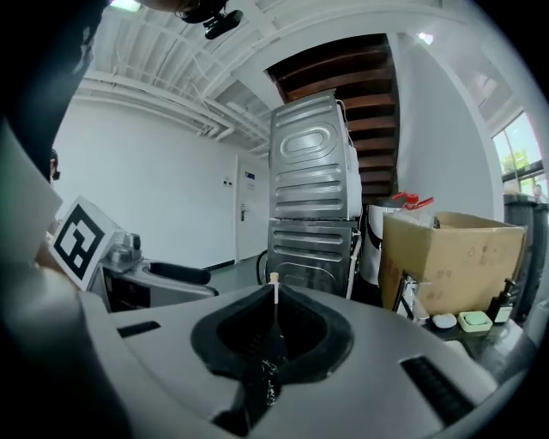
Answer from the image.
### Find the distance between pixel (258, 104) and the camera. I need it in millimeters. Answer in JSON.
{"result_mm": 1592}

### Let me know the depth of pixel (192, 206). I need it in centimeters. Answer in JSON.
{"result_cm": 176.5}

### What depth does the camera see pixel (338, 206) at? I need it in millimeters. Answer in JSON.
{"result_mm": 614}

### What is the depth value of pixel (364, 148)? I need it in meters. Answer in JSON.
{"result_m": 1.397}

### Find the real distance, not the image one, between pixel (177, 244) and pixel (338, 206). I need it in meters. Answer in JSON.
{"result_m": 2.035}

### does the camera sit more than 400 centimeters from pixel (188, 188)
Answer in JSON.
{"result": false}

